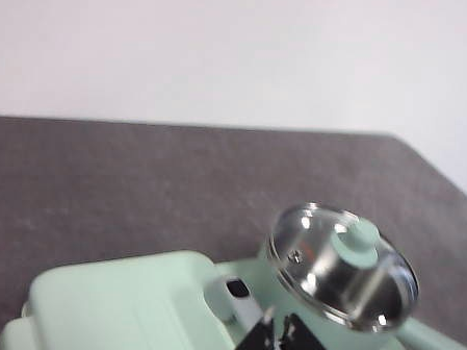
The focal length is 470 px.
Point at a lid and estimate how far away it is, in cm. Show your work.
Location: (332, 258)
Endpoints: (271, 231), (414, 303)
Span in the image = sqrt((414 - 271)^2 + (303 - 231)^2) = 160 px
Actual span: about 15.1 cm
Depth = focal length * actual span / span in the image = 470 * 15.1 / 160 = 44.4 cm
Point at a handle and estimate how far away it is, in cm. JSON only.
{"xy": [441, 349], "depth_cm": 45.7}
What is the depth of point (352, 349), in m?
0.417
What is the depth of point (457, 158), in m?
1.491
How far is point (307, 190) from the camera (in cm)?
82.6
